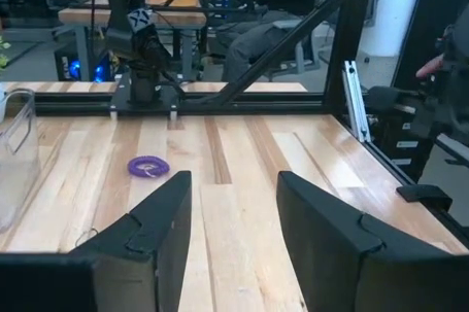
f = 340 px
How far should I advance the hand so its fingertips are level with the purple keychain at <149, 167> (millimeters)? No need to be exact.
Answer: Roughly 325 mm
The purple keychain at <149, 167> - right of the hand or not? Yes or no?
Answer: No
